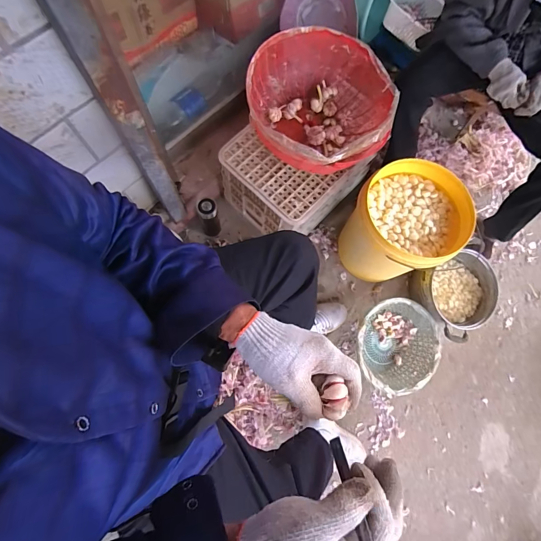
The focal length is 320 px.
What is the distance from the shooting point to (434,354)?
1.27 meters

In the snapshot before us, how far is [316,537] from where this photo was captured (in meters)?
0.27

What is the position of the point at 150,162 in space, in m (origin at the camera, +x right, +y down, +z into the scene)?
(-0.321, -0.288, 0.857)

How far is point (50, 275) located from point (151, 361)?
0.14m

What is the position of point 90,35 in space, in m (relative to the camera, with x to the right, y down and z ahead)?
(-0.294, -0.384, 0.524)

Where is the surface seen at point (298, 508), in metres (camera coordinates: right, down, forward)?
(0.025, 0.211, 0.284)

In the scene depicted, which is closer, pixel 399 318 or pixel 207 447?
pixel 207 447

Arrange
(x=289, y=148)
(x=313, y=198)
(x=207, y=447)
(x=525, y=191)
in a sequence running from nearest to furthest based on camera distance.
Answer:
(x=207, y=447) < (x=289, y=148) < (x=313, y=198) < (x=525, y=191)

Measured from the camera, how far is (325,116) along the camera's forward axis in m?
1.18

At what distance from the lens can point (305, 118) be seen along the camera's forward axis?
3.817 ft

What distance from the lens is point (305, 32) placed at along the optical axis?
1.07 metres

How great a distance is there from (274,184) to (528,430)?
66.27 inches

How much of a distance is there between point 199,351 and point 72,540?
0.19 metres

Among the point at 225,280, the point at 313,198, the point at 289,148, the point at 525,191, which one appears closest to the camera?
the point at 225,280

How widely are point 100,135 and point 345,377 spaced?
2.430ft

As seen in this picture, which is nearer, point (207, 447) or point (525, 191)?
point (207, 447)

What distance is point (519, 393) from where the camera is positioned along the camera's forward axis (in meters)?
1.54

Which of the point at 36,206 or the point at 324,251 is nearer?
the point at 36,206

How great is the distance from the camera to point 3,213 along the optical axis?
0.23m

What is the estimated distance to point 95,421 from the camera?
0.26 metres

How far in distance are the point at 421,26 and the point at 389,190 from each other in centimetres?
92.9

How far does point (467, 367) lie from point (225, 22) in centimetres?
173.5

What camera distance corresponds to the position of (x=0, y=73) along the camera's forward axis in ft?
1.64
